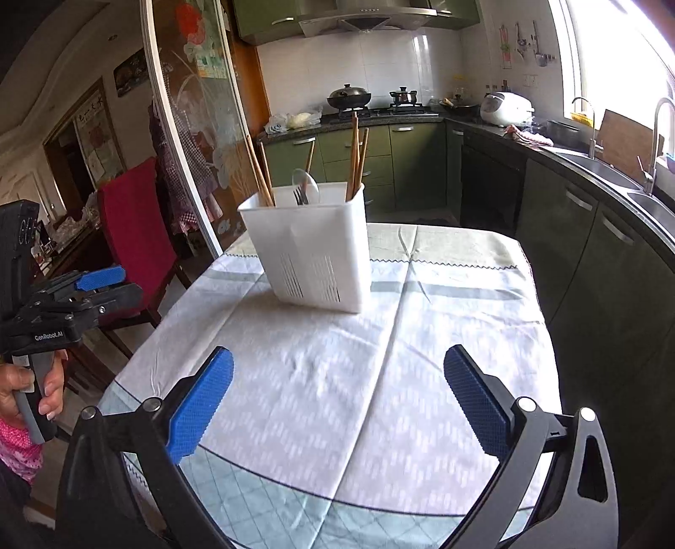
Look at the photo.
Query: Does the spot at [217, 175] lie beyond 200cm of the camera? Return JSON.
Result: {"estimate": false}
